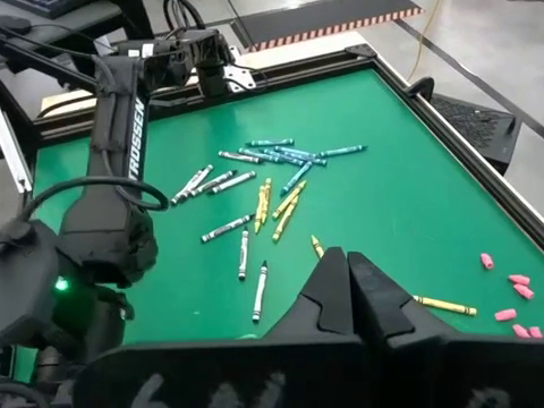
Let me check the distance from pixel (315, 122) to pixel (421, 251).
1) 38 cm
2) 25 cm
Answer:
1
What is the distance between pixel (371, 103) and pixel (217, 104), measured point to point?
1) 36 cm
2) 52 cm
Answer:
1
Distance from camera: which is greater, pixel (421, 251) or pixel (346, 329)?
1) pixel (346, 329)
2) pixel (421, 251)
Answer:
2
